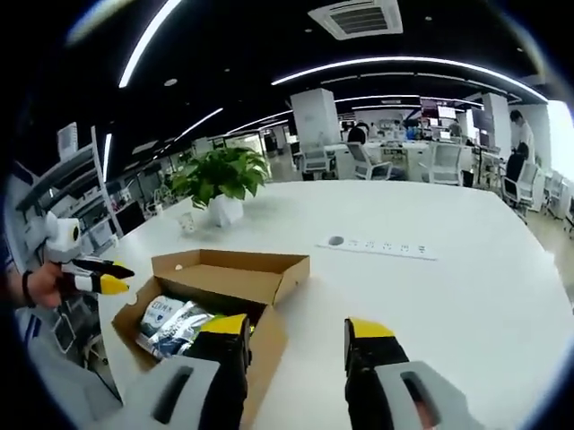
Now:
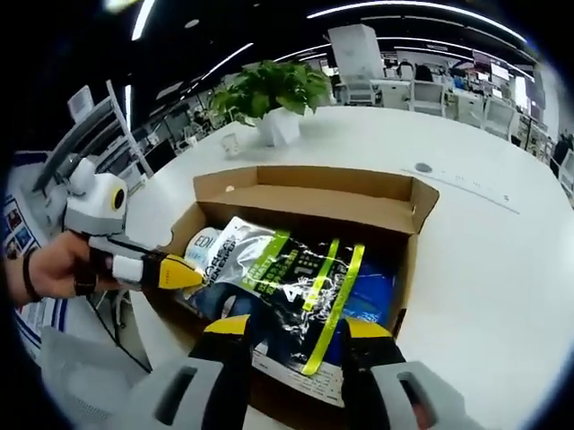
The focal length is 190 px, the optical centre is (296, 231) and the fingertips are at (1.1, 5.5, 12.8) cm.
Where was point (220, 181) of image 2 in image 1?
[171, 261]
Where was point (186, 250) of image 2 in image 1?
[146, 310]
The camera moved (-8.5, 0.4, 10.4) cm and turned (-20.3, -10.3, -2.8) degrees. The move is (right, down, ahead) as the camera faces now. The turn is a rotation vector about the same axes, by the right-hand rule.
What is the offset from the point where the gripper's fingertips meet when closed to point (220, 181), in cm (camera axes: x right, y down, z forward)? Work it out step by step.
Match in image 1: (171, 261)
Lens distortion: too large to triangulate
Depth by eye ≈ 30.1 cm
Right of the camera ≈ -13.2 cm
Down from the camera ≈ -8.6 cm
From the fingertips = (right, down, depth) - fingertips = (-13.2, -8.6, 30.1) - (1.1, 5.5, 12.8) = (-14.3, -14.1, 17.3) cm
Between the fingers? no
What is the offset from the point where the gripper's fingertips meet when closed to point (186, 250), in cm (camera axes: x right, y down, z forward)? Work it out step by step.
Match in image 1: (146, 310)
Lens distortion: too large to triangulate
Depth by eye ≈ 23.6 cm
Right of the camera ≈ -15.6 cm
Down from the camera ≈ 2.7 cm
From the fingertips = (right, down, depth) - fingertips = (-15.6, 2.7, 23.6) - (1.1, 5.5, 12.8) = (-16.7, -2.8, 10.8) cm
Between the fingers? no
